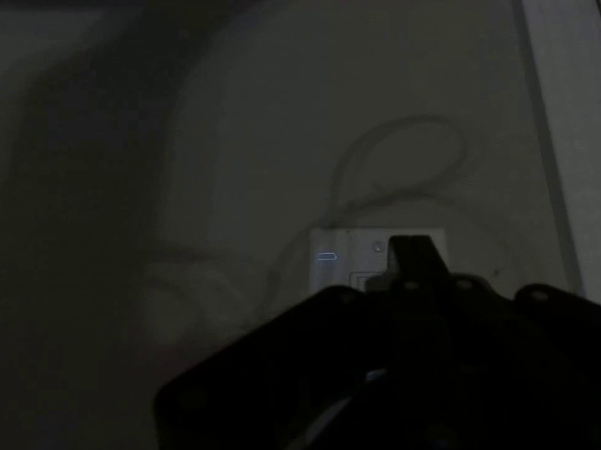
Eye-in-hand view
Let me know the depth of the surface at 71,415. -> 0.243 m
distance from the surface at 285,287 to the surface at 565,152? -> 0.198 m
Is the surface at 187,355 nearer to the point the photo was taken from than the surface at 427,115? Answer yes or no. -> Yes
